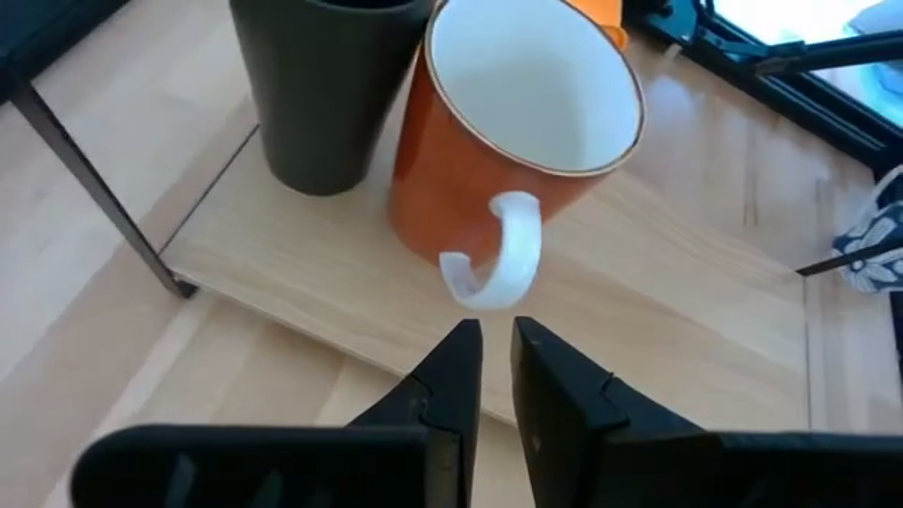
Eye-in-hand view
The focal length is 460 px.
Q: Toward which side of the frame must the white handle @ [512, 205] be moved to get to the matte black handleless tumbler? Say left or right.
A: Left
Q: To get the matte black handleless tumbler to the white handle, which way does it have to go in the frame: down or up?
A: Down
Q: For the gripper to move toward the orange cup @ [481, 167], is the correct image-space direction up or down?
A: Up
Q: Which side of the image would the matte black handleless tumbler move toward on its way to the orange cup, the left or the right?
A: Right
